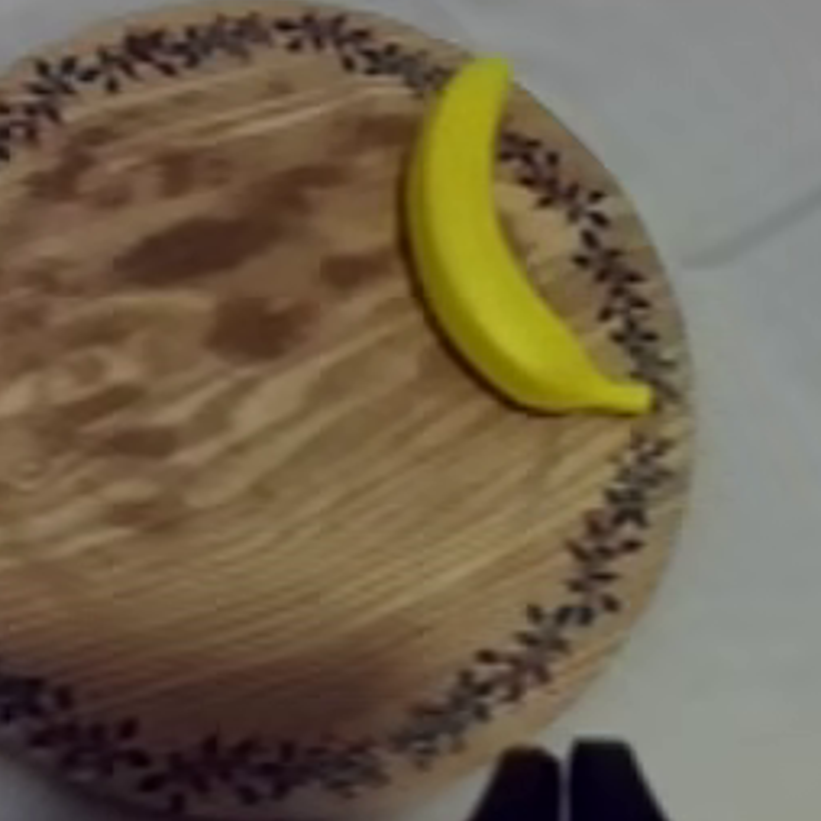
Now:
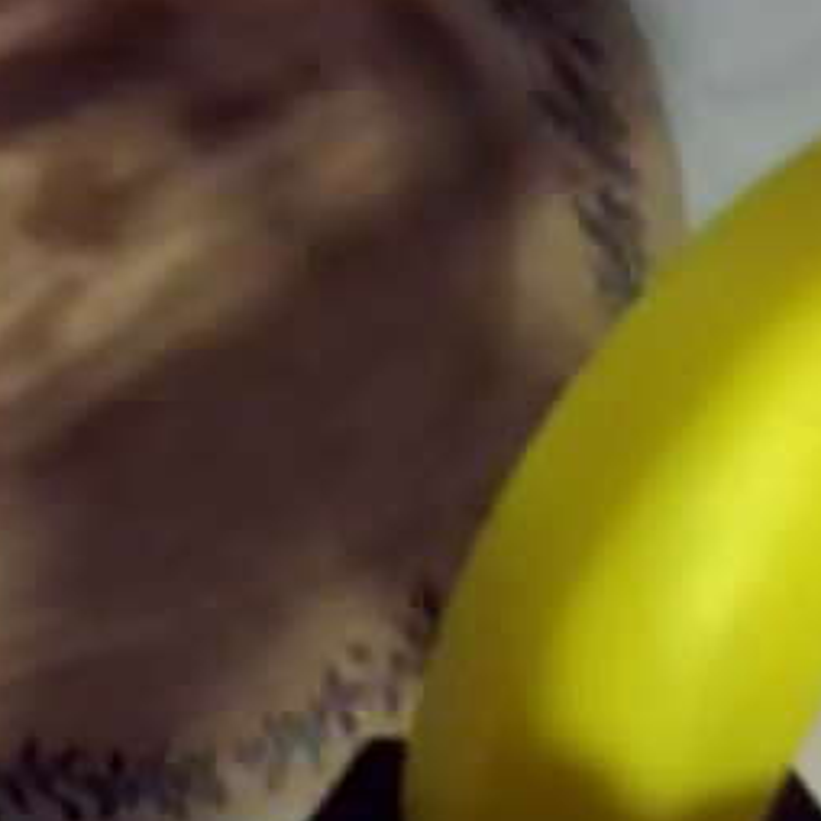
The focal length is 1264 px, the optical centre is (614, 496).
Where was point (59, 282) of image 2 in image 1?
[236, 382]
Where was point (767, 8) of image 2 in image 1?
[719, 204]
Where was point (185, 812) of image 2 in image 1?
[348, 790]
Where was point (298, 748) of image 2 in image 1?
[443, 734]
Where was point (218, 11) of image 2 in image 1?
[341, 201]
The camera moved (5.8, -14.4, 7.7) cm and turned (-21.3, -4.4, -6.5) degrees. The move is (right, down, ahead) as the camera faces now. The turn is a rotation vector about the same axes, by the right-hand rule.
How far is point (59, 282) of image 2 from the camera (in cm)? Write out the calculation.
Match in image 1: (236, 382)
Lens distortion: too large to triangulate
Depth: about 29.8 cm
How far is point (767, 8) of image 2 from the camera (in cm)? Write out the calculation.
Match in image 1: (719, 204)
Lens distortion: too large to triangulate
Depth: about 34.7 cm
